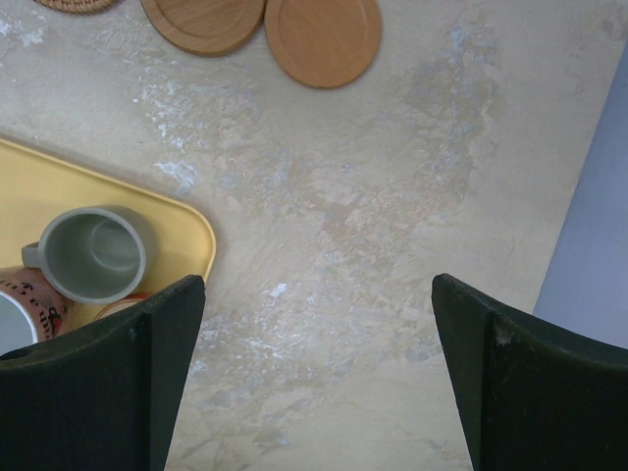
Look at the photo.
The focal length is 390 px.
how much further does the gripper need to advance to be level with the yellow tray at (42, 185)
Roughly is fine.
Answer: 0.13 meters.
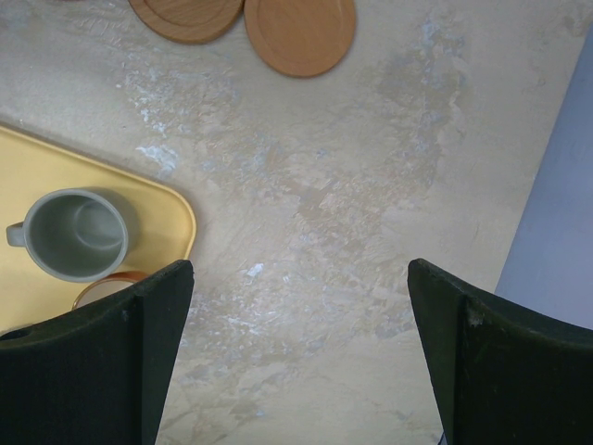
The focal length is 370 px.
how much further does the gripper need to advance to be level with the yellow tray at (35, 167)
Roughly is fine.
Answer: 0.13 meters.
